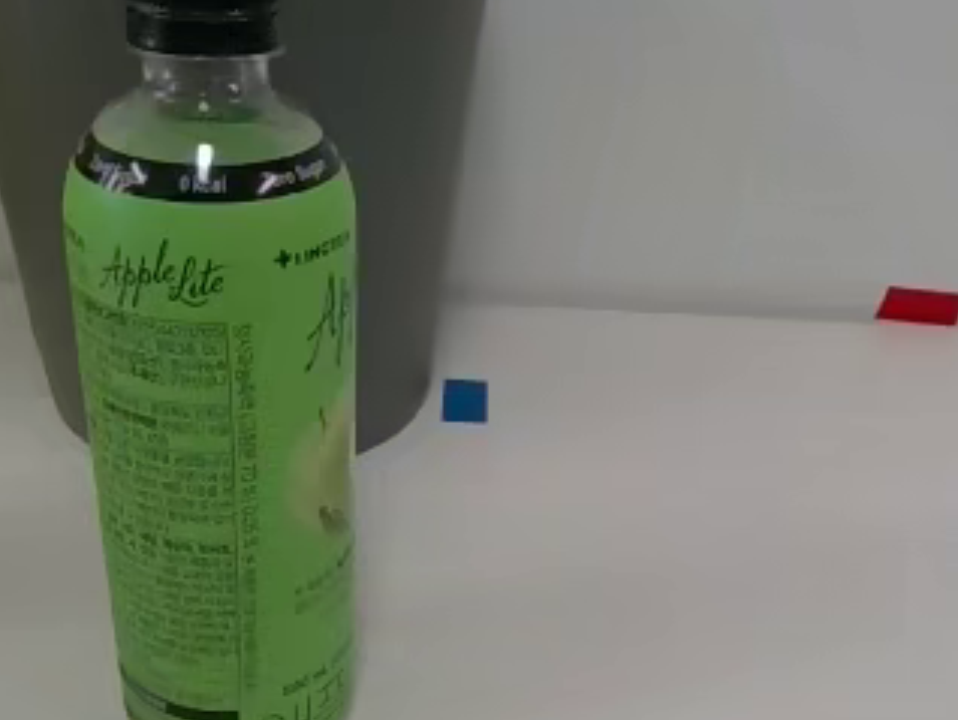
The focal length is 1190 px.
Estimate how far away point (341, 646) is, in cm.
32.2
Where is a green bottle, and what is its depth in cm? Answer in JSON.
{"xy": [212, 260], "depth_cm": 23.6}
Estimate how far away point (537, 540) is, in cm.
42.7
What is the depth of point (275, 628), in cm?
29.4
